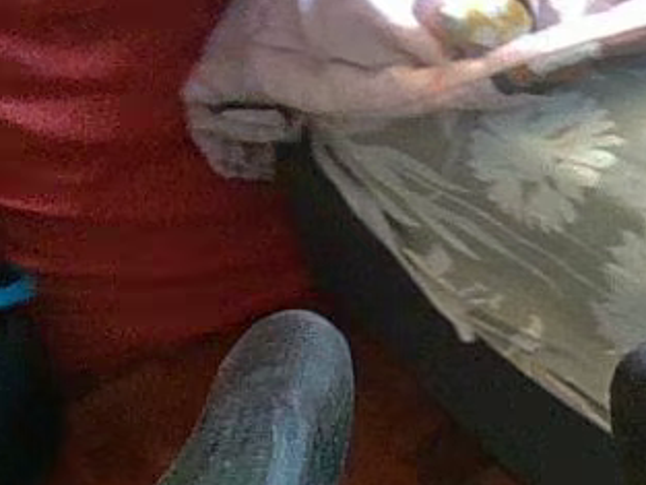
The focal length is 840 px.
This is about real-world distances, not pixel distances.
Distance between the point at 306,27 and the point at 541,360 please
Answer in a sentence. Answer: It comes to 302 millimeters.
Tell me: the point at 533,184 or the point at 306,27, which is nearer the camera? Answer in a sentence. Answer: The point at 533,184 is closest.
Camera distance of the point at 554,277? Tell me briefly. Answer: Somewhere near 533 millimeters.
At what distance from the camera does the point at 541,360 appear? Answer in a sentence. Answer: The depth is 566 millimeters.
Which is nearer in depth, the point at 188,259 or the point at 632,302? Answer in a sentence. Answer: The point at 632,302 sits closer.
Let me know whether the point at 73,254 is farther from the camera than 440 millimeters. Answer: Yep.
